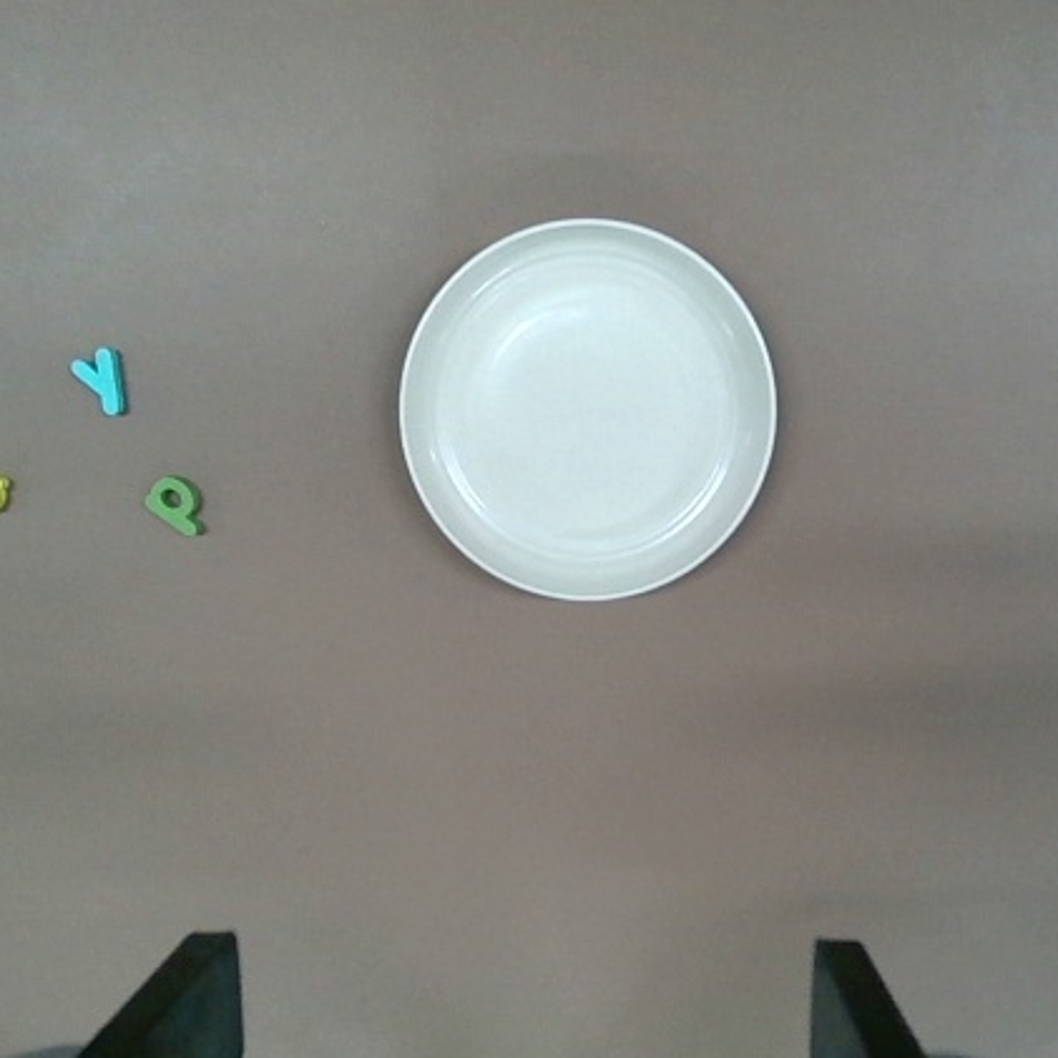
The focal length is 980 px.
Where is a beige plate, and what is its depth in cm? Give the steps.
Location: (589, 410)
Edge pixels: (588, 219), (588, 601)
Size in the image = 601 − 219 = 382 px
True size ≈ 20.0 cm
Depth = focal length × true size / size in the image = 980 × 20.0 / 382 = 51.3 cm
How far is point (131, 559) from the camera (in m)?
0.56
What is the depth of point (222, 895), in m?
0.62
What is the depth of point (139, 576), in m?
0.56
